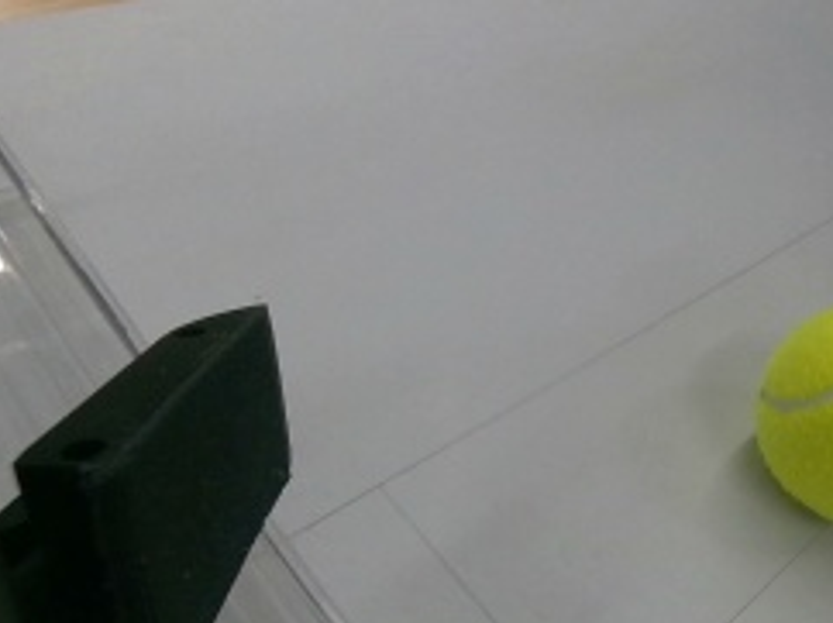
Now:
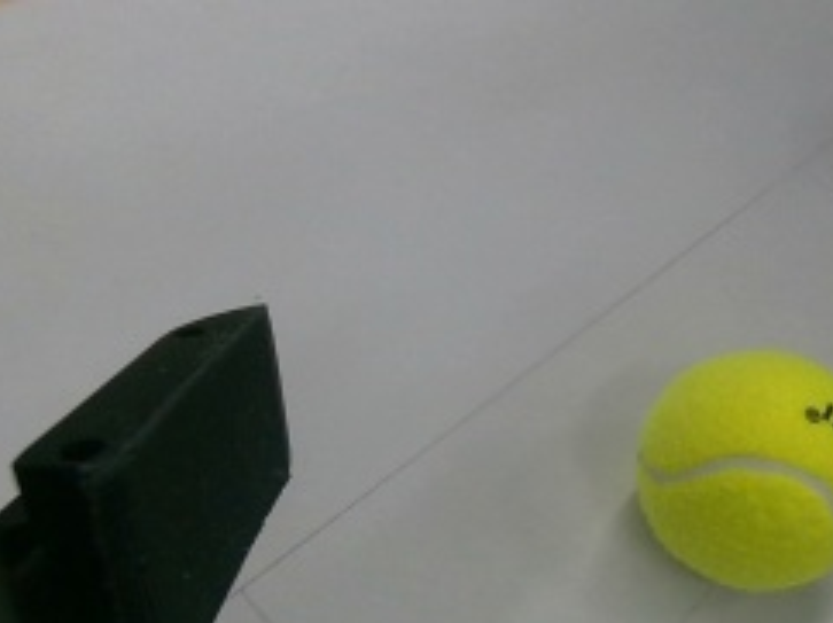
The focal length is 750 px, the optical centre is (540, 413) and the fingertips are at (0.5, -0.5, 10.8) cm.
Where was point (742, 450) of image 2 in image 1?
out of view
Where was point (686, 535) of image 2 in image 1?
[811, 461]
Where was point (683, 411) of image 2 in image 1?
[812, 346]
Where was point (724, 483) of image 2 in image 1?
out of view
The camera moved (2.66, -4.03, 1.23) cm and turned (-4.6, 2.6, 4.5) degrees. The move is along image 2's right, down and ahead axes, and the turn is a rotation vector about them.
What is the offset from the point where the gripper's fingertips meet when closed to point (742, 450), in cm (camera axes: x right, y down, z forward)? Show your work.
Match in image 1: out of view, so can't triangulate
Estimated depth ≈ 18.1 cm
Right of the camera = (x − centre x) × depth / focal length = (742 − 540) × 18.1 / 750 = 4.9 cm
Down from the camera = (y − centre y) × depth / focal length = (450 − 413) × 18.1 / 750 = 0.9 cm
From the fingertips = (right, down, depth) − fingertips = (4.9, 0.9, 18.1) − (0.5, -0.5, 10.8) = (4.4, 1.4, 7.3) cm
Between the fingers? no
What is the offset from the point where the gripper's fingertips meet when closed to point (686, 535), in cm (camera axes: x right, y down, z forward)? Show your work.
Match in image 1: (811, 461)
Lens distortion: small
With the camera's turn undone = (811, 461) rotated by (4.6, -2.6, -4.5) degrees = (773, 381)
Shift in y = 381 − 535 = -154 px
Pixels from centre = 381 − 413 = -32 px
Depth = (focal length × move down − pixels from centre × move ahead) / shift = (750 × (-4.03) − (-32) × 1.23) / (-154) = (-3022.5 − (-39.36)) / (-154) = -2983.14 / (-154) = 19.4 cm
Right of the camera = (x − centre x) × depth / focal length = (686 − 540) × 19.4 / 750 = 3.8 cm
Down from the camera = (y − centre y) × depth / focal length = (535 − 413) × 19.4 / 750 = 3.2 cm
From the fingertips = (right, down, depth) − fingertips = (3.8, 3.2, 19.4) − (0.5, -0.5, 10.8) = (3.3, 3.7, 8.6) cm
Between the fingers? no
